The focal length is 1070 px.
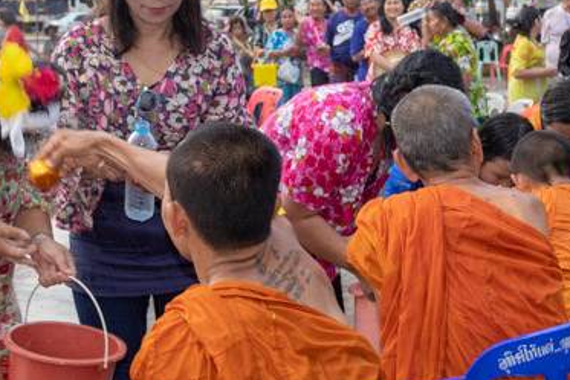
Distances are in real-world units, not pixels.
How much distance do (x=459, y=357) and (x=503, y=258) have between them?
0.85 ft

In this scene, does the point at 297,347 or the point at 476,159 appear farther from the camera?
the point at 476,159

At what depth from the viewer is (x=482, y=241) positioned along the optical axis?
2.54 metres

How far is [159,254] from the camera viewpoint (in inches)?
118

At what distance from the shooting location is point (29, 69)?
8.24 ft

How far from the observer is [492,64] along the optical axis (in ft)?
56.7

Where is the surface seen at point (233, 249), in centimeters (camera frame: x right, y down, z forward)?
(-10, 12, 215)

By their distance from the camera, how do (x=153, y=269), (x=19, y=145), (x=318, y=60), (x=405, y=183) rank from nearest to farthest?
(x=19, y=145), (x=153, y=269), (x=405, y=183), (x=318, y=60)

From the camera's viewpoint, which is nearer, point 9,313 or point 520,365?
point 520,365

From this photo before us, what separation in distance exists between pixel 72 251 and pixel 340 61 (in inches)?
355

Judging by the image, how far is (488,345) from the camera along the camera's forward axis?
252 cm

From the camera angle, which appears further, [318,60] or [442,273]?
[318,60]

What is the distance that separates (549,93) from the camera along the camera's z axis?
169 inches

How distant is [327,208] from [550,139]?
90 cm

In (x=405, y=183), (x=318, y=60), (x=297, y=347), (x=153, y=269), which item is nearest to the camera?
(x=297, y=347)

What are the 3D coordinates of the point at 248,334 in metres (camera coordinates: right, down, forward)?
(-0.07, 0.27, 1.96)

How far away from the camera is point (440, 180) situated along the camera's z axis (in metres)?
2.71

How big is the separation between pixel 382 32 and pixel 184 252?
7889 millimetres

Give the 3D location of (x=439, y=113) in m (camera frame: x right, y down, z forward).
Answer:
(0.39, -0.19, 2.67)

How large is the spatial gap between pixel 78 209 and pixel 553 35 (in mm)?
8944

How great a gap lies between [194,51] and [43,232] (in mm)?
664

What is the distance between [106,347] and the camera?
238 cm

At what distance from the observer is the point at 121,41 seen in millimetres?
3001
